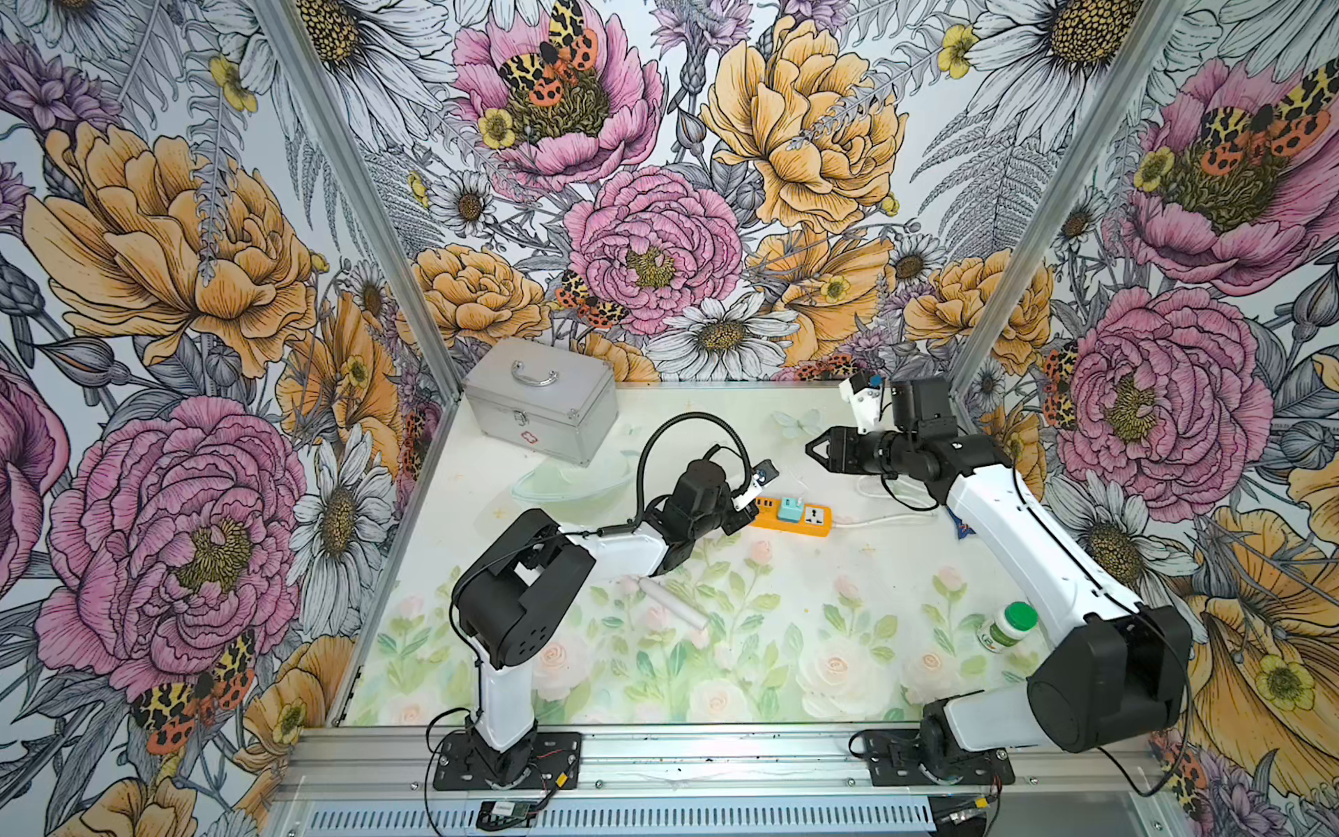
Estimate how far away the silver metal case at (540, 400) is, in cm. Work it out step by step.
Real size ≈ 20.6 cm
Endpoints: (531, 450), (548, 350)
Size in the image = √((548 - 531)² + (450 - 350)²) = 101 px
Focal length ≈ 530 px
Distance from the camera = focal length × real size / size in the image = 530 × 20.6 / 101 = 108.1 cm
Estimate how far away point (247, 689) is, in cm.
68.6
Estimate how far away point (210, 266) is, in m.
0.628
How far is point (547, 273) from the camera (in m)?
1.044
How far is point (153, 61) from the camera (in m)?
0.565
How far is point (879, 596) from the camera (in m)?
0.939
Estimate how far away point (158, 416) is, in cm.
56.9
